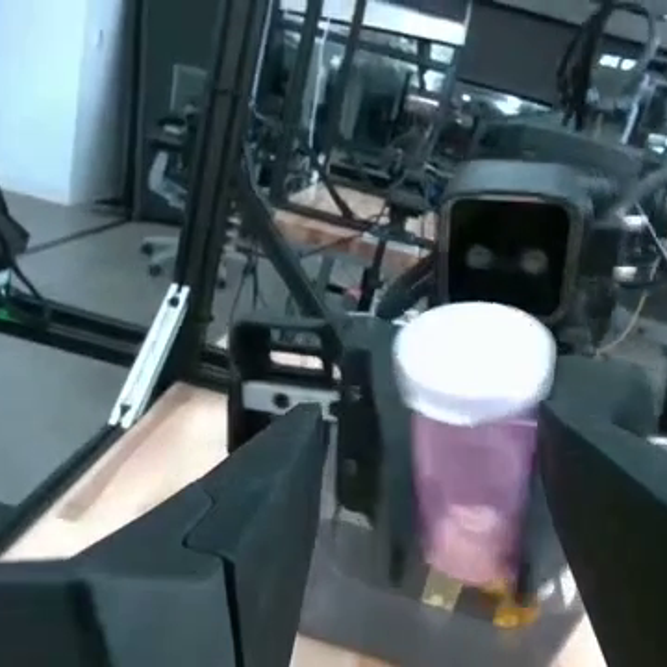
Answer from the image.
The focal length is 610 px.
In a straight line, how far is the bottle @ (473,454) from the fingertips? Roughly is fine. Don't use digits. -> One centimetre.
